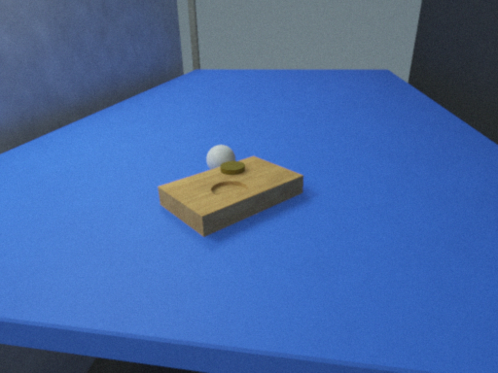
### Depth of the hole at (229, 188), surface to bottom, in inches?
0.2

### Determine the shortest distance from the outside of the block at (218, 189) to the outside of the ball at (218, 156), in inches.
0.3

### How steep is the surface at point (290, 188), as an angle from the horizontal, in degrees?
90

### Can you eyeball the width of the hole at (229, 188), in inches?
1.7

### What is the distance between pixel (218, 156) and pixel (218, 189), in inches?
3.2

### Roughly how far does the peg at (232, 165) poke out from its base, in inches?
0.3

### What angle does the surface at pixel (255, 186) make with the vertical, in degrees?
90

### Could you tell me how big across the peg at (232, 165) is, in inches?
1.3

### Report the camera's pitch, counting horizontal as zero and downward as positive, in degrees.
25

